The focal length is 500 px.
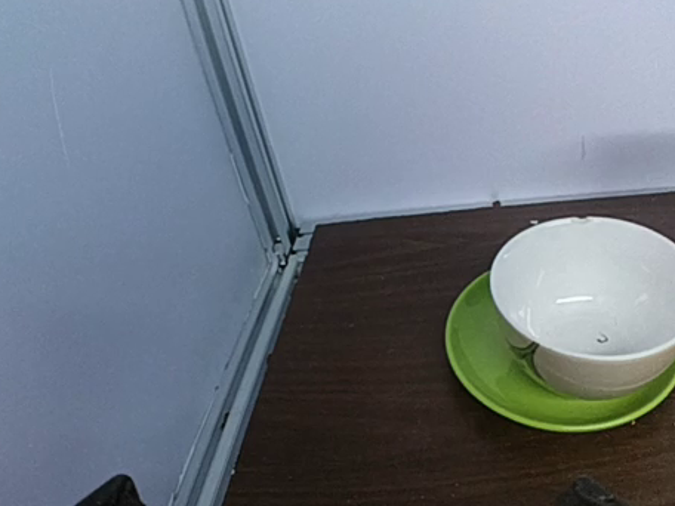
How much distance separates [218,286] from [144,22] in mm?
223

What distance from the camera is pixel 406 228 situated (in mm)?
448

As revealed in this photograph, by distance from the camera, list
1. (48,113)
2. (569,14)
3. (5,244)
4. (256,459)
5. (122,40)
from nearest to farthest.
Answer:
(5,244) → (48,113) → (256,459) → (122,40) → (569,14)

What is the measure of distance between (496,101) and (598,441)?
309mm

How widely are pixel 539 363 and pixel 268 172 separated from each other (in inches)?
13.30

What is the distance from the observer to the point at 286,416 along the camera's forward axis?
29.8 centimetres

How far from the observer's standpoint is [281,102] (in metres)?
0.46

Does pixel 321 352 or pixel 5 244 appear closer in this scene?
pixel 5 244

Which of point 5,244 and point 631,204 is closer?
point 5,244

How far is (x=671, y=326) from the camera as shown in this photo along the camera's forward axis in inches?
8.57

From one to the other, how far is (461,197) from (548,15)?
0.20 meters

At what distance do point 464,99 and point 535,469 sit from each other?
32.3cm

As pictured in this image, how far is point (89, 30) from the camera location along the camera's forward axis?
0.878ft

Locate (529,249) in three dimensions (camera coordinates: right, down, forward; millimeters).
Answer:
(113, -2, 279)

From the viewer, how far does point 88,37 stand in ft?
0.88

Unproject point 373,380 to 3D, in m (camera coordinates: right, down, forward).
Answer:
(0.023, 0.081, 0.306)

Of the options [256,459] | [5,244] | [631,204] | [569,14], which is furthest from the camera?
[631,204]

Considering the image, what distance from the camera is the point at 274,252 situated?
51.4cm

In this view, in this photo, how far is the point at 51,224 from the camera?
0.23 meters

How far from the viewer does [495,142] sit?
0.45 m

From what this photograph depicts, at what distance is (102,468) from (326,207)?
1.126ft

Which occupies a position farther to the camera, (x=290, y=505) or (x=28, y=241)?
(x=290, y=505)

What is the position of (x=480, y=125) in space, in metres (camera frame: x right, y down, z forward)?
(0.132, -0.119, 0.439)
